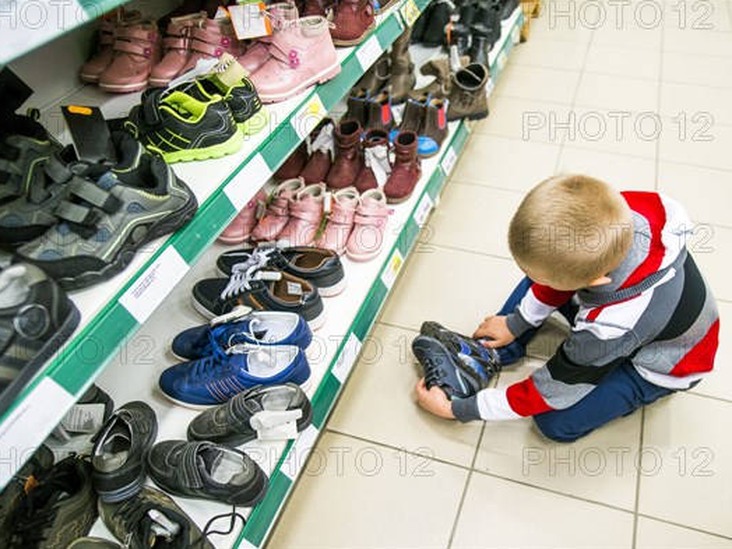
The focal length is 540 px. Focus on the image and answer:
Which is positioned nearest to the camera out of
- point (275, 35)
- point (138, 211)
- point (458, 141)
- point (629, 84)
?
point (138, 211)

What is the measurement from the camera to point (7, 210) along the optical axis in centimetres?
77

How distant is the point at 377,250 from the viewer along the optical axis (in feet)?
5.01

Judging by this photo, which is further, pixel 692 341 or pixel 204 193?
pixel 692 341

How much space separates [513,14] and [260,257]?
214 cm

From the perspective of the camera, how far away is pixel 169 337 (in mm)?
1370

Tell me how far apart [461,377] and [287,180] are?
78cm

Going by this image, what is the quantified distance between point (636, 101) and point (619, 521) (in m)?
2.18

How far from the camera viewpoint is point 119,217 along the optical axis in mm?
778

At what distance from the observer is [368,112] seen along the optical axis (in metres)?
1.86

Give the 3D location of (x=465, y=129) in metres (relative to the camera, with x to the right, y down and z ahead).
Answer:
(0.40, -0.58, 2.14)

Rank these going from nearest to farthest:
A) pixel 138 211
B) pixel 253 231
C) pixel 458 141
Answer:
pixel 138 211 → pixel 253 231 → pixel 458 141

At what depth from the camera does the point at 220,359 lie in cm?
120

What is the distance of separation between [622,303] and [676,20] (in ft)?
10.8

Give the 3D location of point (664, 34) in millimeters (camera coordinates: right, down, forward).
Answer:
(1842, -1483, 3279)

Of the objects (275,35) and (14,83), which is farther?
(275,35)

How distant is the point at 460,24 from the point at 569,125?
2.31 feet

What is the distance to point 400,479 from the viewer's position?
138cm

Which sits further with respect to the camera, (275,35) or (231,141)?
(275,35)

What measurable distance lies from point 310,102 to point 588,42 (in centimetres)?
269

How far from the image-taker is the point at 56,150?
33.5 inches

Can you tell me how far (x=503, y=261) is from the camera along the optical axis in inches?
75.1

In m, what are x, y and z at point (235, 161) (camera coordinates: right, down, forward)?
(-0.24, -0.21, 1.00)
